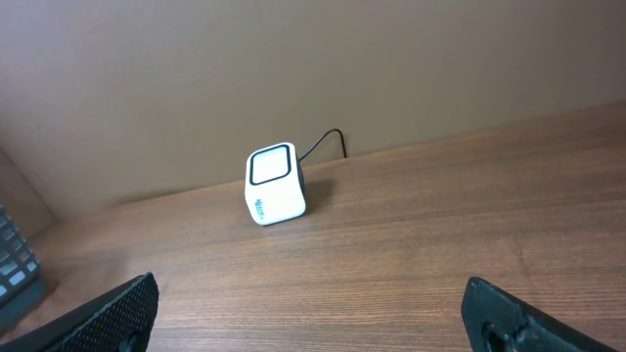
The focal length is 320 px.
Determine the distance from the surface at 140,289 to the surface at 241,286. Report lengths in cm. Roughly 33.8 cm
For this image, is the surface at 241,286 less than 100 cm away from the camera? Yes
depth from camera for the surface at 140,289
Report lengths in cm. Roughly 8.6 cm
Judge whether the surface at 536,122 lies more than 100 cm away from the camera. No
